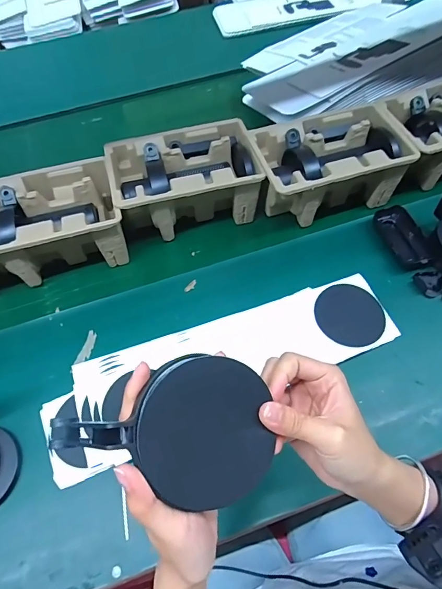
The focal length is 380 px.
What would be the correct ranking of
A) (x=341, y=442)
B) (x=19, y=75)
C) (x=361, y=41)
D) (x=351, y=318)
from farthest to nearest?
(x=19, y=75) → (x=361, y=41) → (x=351, y=318) → (x=341, y=442)

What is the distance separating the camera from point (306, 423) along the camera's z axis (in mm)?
263

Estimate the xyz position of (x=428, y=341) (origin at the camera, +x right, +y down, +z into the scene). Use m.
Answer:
(0.274, 0.062, 0.501)

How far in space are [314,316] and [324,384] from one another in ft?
0.744

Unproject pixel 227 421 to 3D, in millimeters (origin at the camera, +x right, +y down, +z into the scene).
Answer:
(4, 86, 255)

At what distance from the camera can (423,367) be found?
485 mm

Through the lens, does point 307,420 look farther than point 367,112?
No

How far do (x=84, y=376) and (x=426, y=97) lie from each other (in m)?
0.692

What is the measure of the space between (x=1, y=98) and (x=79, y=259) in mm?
698

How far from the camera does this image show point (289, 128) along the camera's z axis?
1.954 feet

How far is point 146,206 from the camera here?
1.820 ft

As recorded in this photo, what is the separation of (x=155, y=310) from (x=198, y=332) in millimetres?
85

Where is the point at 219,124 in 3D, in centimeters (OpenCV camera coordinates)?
(-0.3, -28.1, 62.4)

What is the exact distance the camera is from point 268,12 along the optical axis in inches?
39.13

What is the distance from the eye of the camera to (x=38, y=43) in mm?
1107

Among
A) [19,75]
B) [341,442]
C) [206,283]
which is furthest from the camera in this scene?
[19,75]

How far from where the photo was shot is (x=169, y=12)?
109.3 centimetres

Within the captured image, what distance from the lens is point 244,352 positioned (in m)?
0.508

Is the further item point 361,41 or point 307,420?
point 361,41

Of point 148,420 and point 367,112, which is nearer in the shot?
point 148,420

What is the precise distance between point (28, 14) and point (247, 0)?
0.659 metres

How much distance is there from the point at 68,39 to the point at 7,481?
3.975 ft

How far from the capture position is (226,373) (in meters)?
0.259
